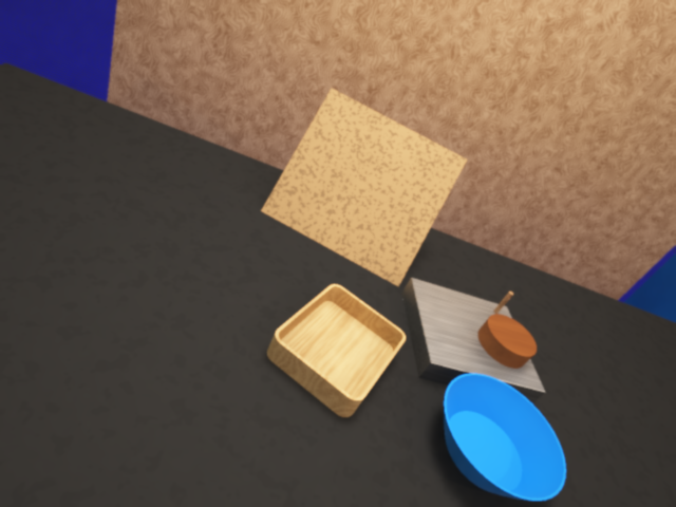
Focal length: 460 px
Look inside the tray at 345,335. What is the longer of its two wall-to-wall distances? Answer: 0.082 meters
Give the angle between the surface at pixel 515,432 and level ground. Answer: 57°
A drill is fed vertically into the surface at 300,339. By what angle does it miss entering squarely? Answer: 0°
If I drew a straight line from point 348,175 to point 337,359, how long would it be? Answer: 0.187 meters
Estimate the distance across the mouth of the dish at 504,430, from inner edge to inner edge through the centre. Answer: 0.086 meters
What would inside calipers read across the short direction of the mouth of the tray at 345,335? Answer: 0.067 meters
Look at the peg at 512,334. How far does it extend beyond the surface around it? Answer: 0.016 meters
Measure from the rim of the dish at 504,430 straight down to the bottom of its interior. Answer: 0.024 meters
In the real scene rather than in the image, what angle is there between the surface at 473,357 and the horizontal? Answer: 0°
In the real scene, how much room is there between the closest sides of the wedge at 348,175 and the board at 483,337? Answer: 0.007 meters
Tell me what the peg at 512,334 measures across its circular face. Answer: 0.045 meters
